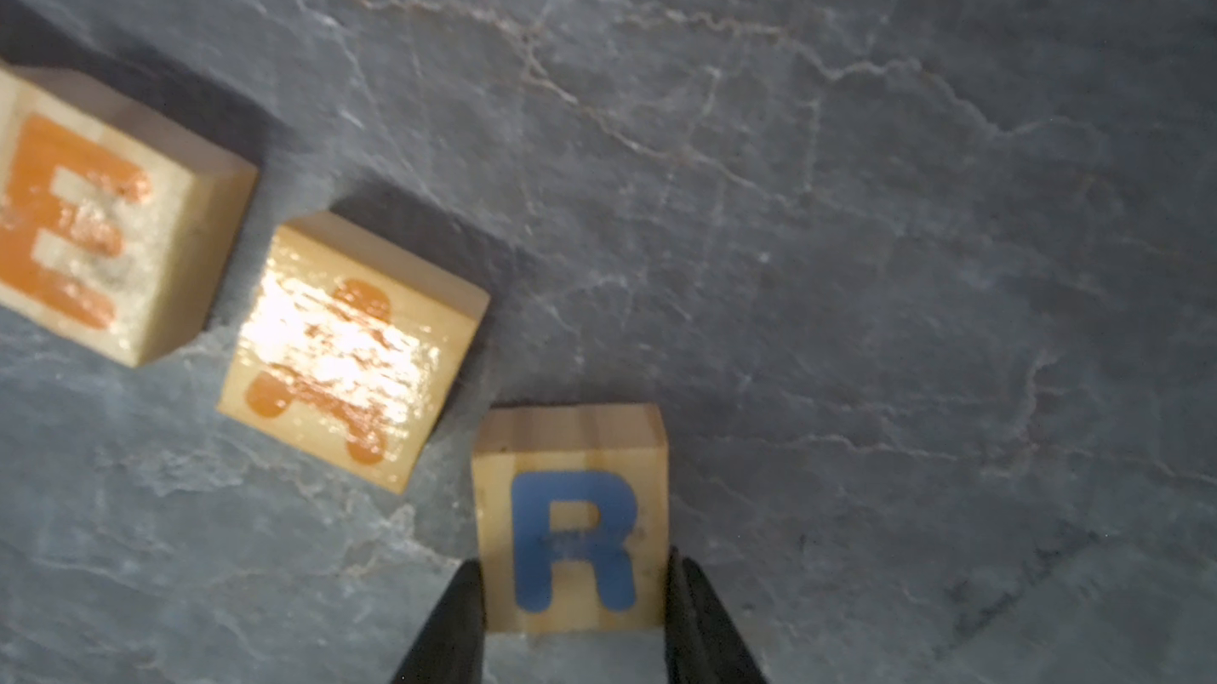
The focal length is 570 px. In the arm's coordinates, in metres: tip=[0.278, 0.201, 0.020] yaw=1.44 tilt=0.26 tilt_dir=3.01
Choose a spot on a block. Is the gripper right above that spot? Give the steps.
Block: at (99, 212)
Where the gripper would land: (571, 600)
Gap right in the image ≈ -0.064 m
Gap up in the image ≈ 0.060 m
Image right, in the arm's axes = (cos(yaw), sin(yaw)) = (cos(1.44), sin(1.44)) = (0.130, 0.991)
Image up, in the arm's axes = (-sin(yaw), cos(yaw)) = (-0.991, 0.130)
Move = gap right · image right + gap up · image up = -0.064 · (0.130, 0.991) + 0.060 · (-0.991, 0.130) = (-0.068, -0.056) m
Target = tip + move = (0.278, 0.201) + (-0.068, -0.056) = (0.210, 0.145) m
Length of the move = √((-0.068)² + (-0.056)²) = 0.088 m
Lined up (within 0.02 m)? 0.088 ≥ 0.02, so no
